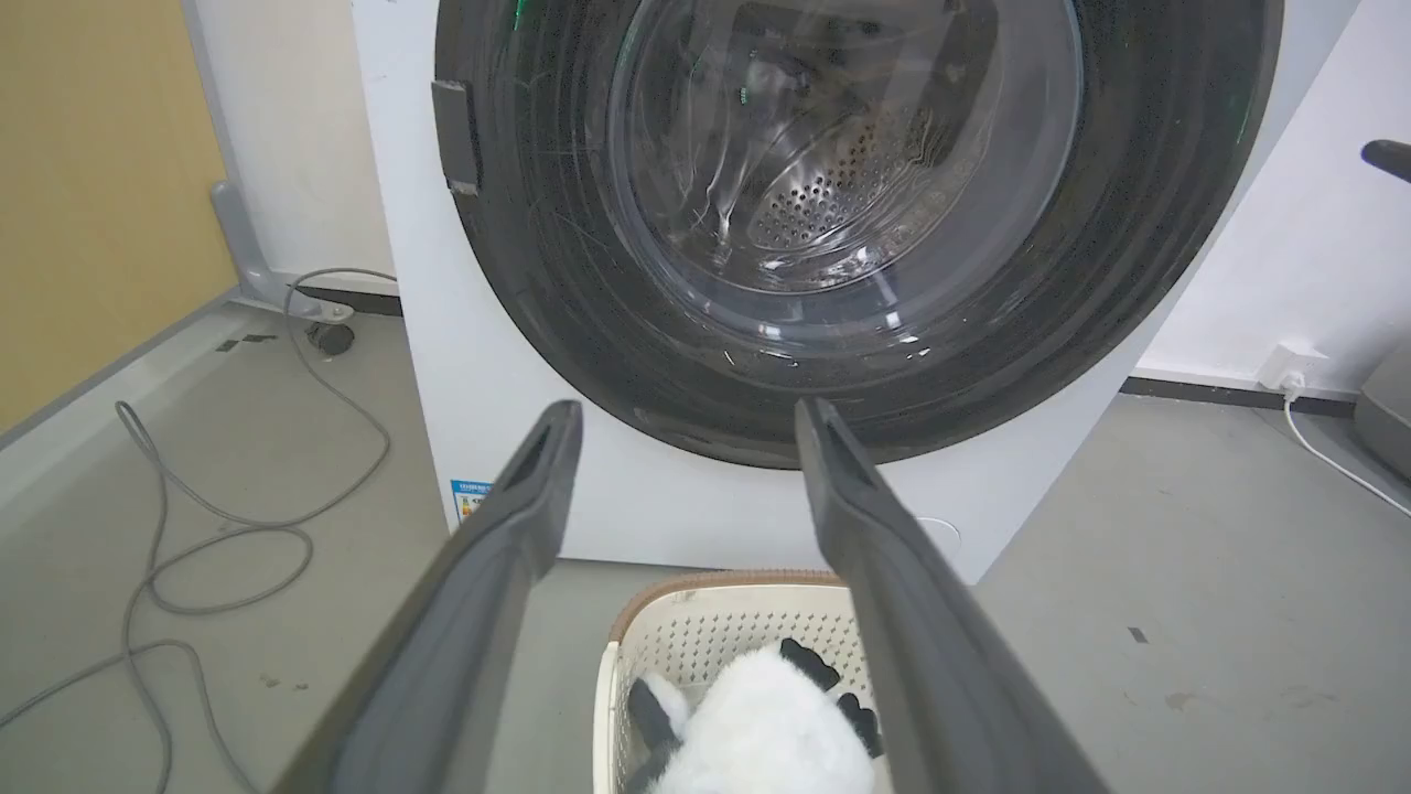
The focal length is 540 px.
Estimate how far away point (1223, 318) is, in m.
1.028
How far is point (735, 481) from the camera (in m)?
0.529
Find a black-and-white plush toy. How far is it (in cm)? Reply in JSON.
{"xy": [776, 737], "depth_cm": 38.7}
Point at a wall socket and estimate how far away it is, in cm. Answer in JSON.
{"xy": [1295, 356], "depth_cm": 104.3}
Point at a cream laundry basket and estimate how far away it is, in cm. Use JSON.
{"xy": [708, 615], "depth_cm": 47.4}
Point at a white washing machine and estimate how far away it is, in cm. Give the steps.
Position in the image: (746, 202)
Edges: (400, 291), (1177, 291)
Size in pixels = 1177 - 400 = 777 px
Real size: about 56.3 cm
Distance from the camera = focal length * real size / size in pixels = 540 * 56.3 / 777 = 39.1 cm
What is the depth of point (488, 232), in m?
0.350
